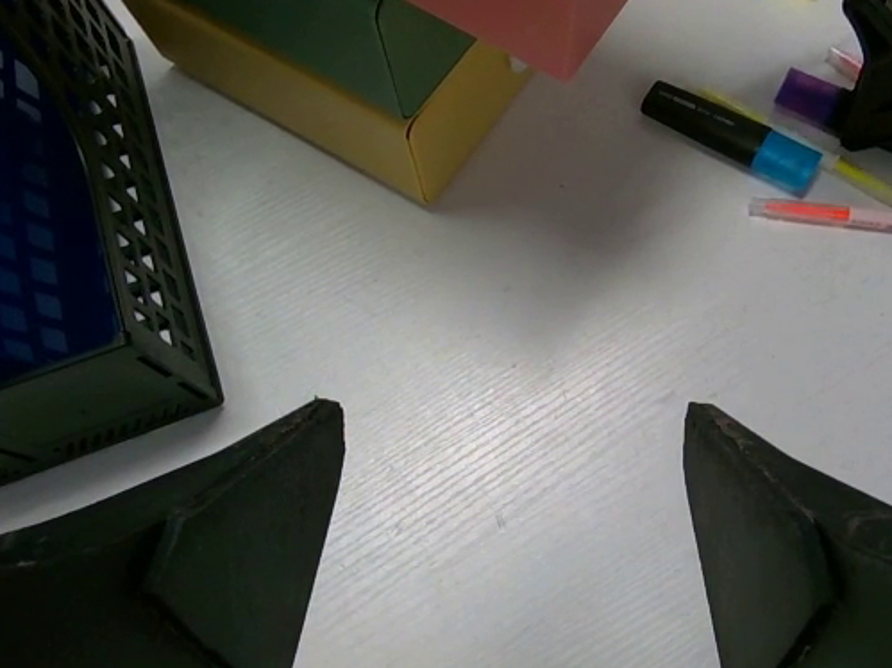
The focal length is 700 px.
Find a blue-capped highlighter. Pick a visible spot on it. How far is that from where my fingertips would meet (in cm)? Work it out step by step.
Where the fingertips would meet: at (510, 418), depth ≈ 14.9 cm
Blue-capped highlighter: at (737, 136), depth ≈ 39.6 cm
Forward = object depth - fingertip depth = 39.6 - 14.9 = 24.7 cm
Right of the fingertips ≈ 12.0 cm
Down from the fingertips ≈ -13.1 cm
Distance = √(forward² + right² + down²) = √(24.7² + 12.0² + (-13.1)²) = 30.4 cm
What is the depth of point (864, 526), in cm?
8.0
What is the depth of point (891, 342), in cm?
36.8
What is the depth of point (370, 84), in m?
0.308
